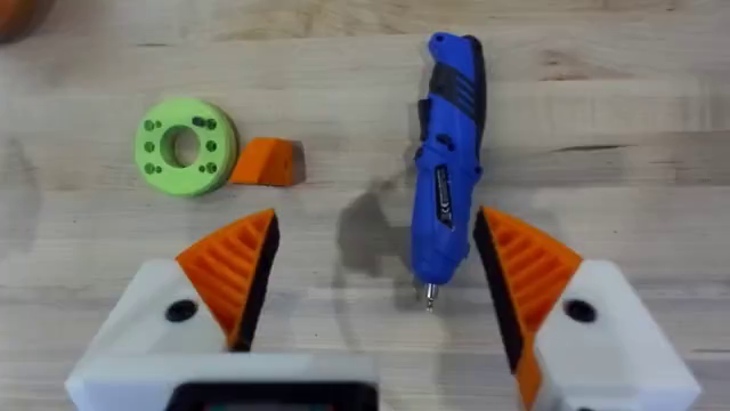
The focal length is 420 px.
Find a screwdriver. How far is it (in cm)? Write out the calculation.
Position in the image: (451, 161)
Opposite edges: (440, 284), (457, 36)
Size in pixels = √((457 − 440)² + (284 − 36)²) = 249 px
Real size ≈ 19.8 cm
Distance = focal length × real size ÷ size in pixels = 420 × 19.8 ÷ 249 = 33.4 cm
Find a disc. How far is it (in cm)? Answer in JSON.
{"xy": [185, 145], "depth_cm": 38.6}
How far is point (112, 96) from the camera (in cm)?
39.5
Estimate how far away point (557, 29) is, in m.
0.36
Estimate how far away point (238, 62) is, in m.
0.38
